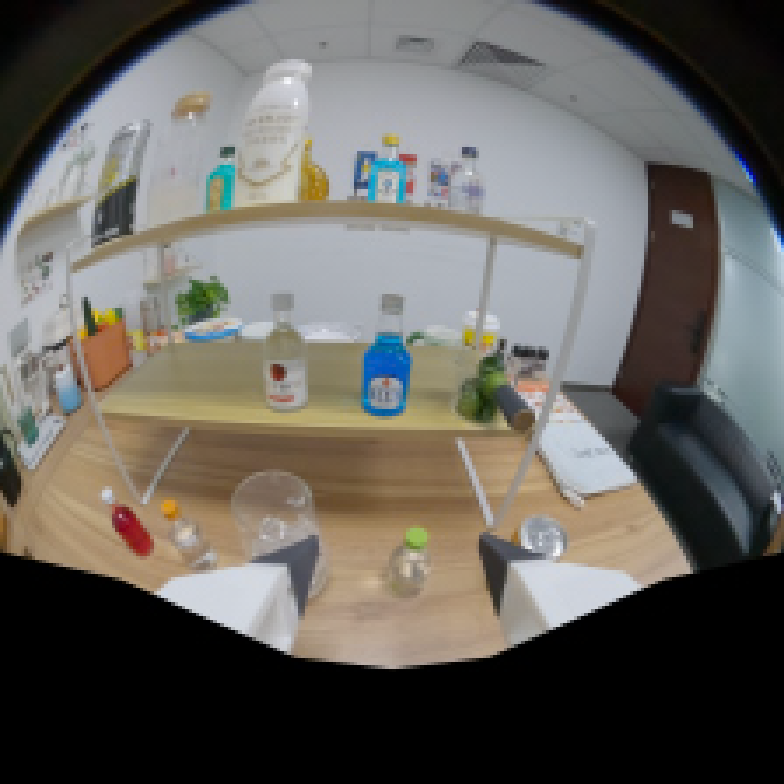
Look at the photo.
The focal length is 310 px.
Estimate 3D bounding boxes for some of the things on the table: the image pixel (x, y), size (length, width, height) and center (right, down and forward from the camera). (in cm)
bottle with orange cap: [187, 537]; [3.9, 2.6, 9.8]; [-20.2, 15.0, 22.7] cm
small jar with green lid: [411, 565]; [3.5, 2.1, 10.2]; [1.5, 16.1, 24.0] cm

